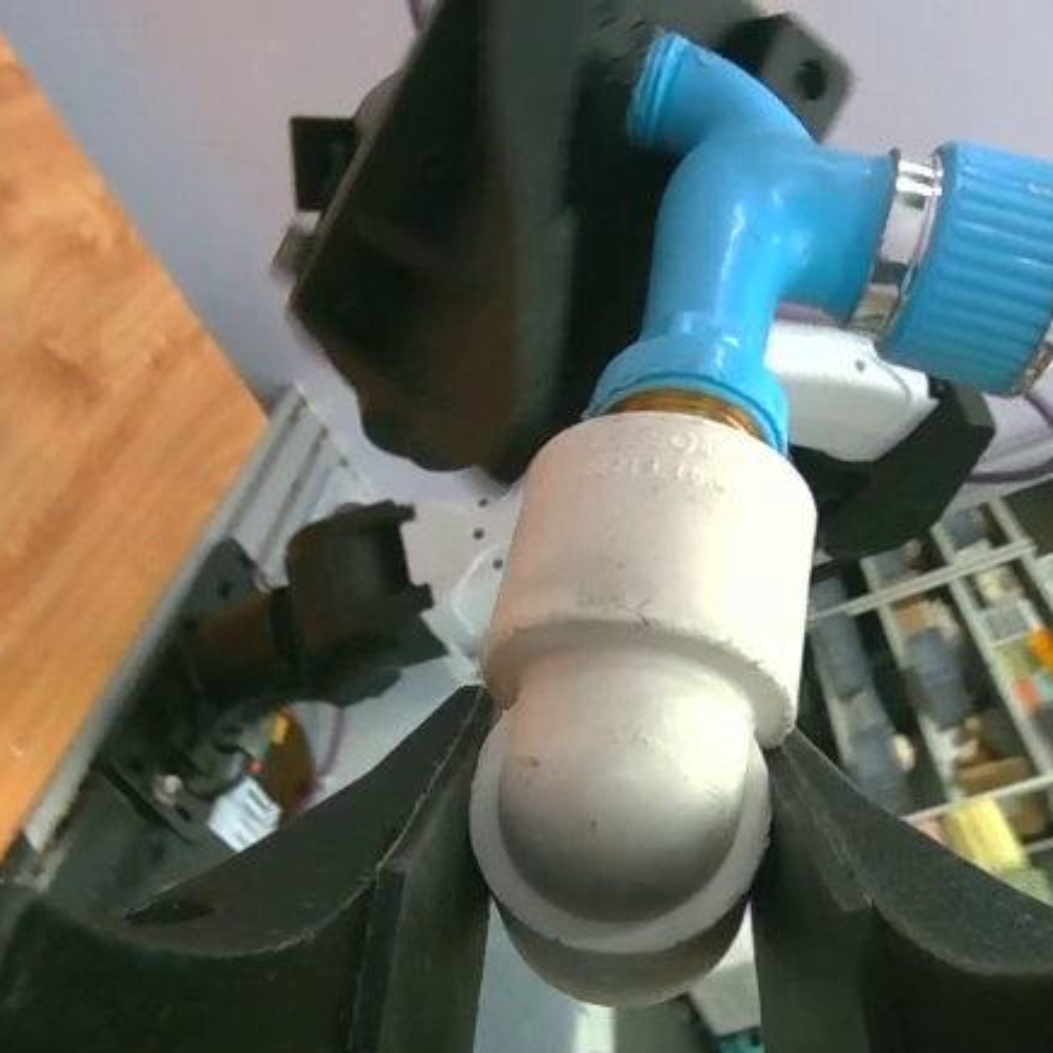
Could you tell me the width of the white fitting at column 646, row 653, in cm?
3.4cm or so.
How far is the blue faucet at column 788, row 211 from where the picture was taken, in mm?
It's about 160mm away.
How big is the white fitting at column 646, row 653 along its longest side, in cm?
close to 6.6cm
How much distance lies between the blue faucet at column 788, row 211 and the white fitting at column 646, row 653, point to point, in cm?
About 8.4cm.
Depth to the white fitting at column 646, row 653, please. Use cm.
About 11.2cm from the camera.
